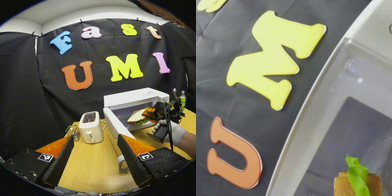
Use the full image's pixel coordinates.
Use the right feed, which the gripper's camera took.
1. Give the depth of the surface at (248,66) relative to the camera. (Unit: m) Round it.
Approximately 0.64 m.
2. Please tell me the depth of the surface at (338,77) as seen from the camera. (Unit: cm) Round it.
Approximately 13 cm.
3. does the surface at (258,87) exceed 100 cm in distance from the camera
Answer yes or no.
No.
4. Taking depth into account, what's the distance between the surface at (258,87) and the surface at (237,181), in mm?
Approximately 481 mm.
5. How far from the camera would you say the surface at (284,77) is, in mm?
Approximately 597 mm.
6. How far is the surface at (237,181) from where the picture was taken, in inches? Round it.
Approximately 27 in.
